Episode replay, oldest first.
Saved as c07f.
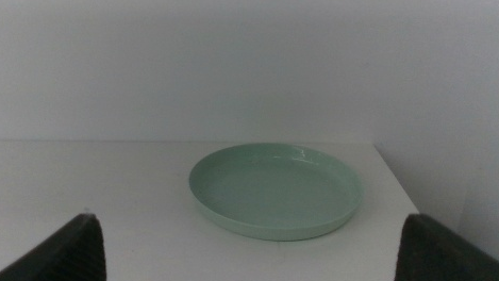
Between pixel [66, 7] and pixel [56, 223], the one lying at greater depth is pixel [66, 7].
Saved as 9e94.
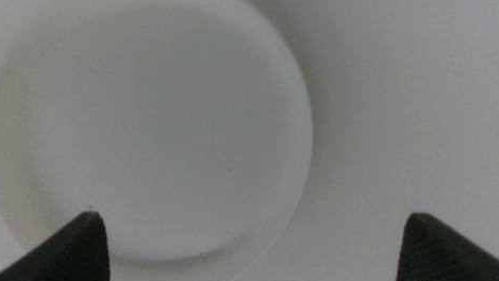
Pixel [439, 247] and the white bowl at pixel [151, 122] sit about 0.201m from each other.
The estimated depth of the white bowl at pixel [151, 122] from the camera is 0.275m.
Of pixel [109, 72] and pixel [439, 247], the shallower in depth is pixel [439, 247].
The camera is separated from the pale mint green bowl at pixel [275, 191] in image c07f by 0.553m.
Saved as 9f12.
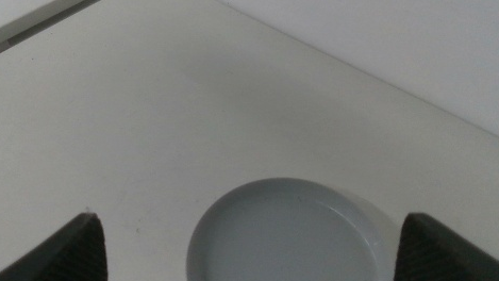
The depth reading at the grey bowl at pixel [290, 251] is 0.489m.
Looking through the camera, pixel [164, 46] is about 0.705m away.
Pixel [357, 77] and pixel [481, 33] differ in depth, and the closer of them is pixel [481, 33].
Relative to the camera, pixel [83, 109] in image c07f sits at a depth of 0.636m.
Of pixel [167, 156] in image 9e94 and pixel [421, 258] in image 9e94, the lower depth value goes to pixel [421, 258] in image 9e94.
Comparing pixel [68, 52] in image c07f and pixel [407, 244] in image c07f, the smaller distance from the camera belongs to pixel [407, 244] in image c07f.
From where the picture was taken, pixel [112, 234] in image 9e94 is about 0.279m away.
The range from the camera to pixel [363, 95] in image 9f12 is 0.640m.
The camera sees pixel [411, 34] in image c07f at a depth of 0.628m.
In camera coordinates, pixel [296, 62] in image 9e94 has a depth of 0.273m.
